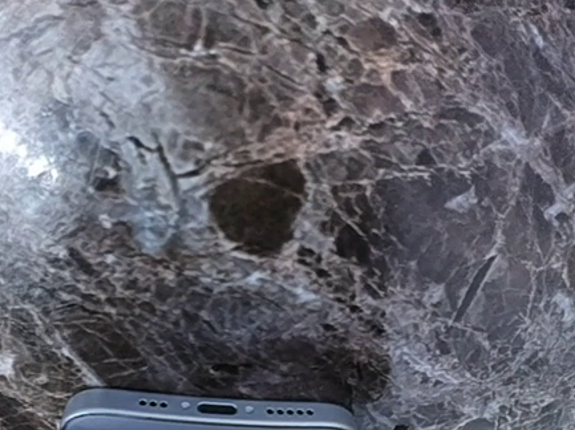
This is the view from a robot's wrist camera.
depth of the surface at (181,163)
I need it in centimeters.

7.0

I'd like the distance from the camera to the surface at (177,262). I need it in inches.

3.1

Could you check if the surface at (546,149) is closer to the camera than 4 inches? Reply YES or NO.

YES

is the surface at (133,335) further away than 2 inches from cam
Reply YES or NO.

YES

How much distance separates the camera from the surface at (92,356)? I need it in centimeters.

8.5

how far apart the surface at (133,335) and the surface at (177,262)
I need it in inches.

0.8

